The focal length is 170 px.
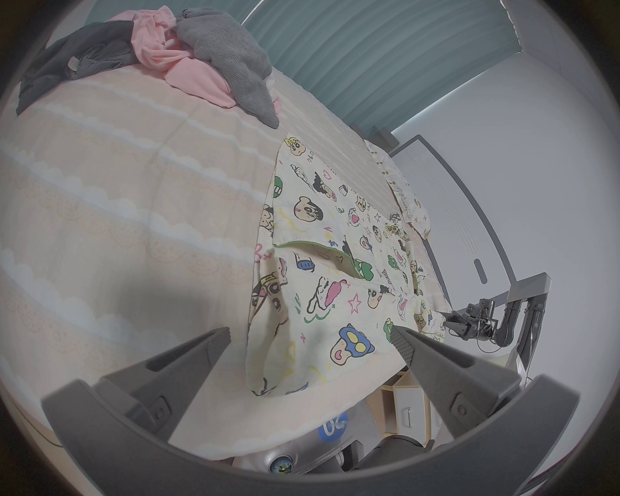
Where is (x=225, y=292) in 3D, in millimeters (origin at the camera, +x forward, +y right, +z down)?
(114, -61, 33)

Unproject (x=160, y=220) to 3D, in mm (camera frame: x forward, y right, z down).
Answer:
(99, -111, -21)

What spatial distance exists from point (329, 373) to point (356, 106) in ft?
5.972

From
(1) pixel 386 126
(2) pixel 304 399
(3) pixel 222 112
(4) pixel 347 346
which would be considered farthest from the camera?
(1) pixel 386 126

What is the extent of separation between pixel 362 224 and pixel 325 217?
0.159 metres

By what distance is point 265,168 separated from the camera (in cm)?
20.9

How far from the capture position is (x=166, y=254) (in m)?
0.095

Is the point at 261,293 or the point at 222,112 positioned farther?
the point at 222,112

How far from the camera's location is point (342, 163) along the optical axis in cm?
45.5

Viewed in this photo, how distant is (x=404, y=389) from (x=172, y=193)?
1.141m

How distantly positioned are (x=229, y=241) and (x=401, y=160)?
5.420 feet

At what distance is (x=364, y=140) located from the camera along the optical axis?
1.056 metres

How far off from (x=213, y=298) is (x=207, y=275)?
0.056ft

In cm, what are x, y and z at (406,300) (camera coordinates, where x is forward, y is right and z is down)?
(30.4, 20.0, 10.7)

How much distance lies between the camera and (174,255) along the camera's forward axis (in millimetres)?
99

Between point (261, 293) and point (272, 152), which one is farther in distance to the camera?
point (272, 152)

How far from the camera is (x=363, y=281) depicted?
20.1cm

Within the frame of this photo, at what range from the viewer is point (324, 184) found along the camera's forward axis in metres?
0.289

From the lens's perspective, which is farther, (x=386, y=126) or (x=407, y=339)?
(x=386, y=126)

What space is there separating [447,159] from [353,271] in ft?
5.010

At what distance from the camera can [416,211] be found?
0.781m

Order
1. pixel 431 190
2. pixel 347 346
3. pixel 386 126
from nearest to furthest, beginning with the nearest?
pixel 347 346 → pixel 431 190 → pixel 386 126

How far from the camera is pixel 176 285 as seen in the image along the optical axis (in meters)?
0.092
